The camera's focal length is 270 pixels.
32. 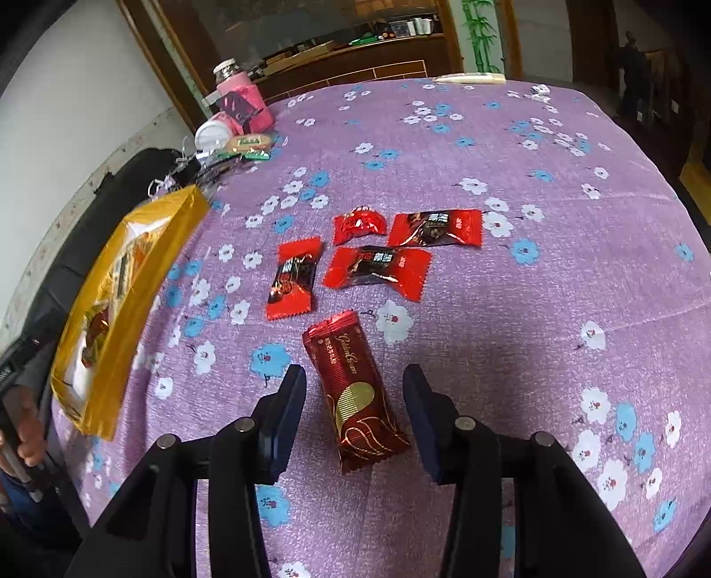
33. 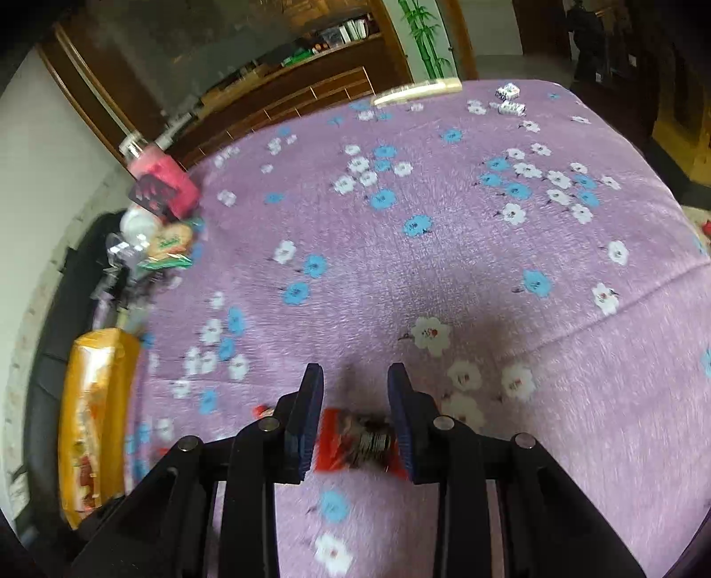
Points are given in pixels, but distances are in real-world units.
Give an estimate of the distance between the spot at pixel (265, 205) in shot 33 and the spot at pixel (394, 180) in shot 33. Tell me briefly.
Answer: The distance is about 14.9 cm.
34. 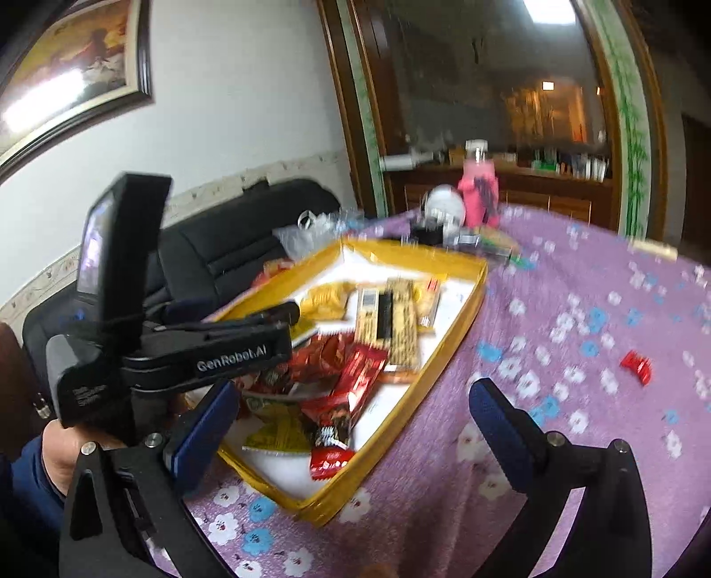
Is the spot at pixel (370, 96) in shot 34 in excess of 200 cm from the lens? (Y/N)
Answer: N
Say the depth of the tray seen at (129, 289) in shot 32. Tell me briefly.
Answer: 20.2 cm from the camera.
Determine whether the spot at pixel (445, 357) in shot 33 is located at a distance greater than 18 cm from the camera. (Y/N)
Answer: N
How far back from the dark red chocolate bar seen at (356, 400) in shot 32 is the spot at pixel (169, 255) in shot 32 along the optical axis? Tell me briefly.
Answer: Just about 12.5 cm.
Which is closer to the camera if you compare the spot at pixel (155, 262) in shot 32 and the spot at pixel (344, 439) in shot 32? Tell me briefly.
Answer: Closer: the spot at pixel (344, 439) in shot 32
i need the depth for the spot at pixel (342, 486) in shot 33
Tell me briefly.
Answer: It's about 12.2 cm away.
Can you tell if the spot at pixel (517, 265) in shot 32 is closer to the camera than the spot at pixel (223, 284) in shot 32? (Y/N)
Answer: Y
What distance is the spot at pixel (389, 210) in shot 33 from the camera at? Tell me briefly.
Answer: 21.2 cm, roughly.
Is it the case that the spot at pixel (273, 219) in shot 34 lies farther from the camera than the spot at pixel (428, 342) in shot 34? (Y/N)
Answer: Y
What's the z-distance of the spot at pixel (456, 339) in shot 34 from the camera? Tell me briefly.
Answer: Estimated at 22.6 cm.
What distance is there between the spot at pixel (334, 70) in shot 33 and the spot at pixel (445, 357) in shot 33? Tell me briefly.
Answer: Straight line: 101.2 cm.
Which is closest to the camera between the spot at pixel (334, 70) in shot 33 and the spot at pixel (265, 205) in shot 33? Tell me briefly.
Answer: The spot at pixel (265, 205) in shot 33 is closest.
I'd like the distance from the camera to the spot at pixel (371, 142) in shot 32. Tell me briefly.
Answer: It's 28.8 cm away.
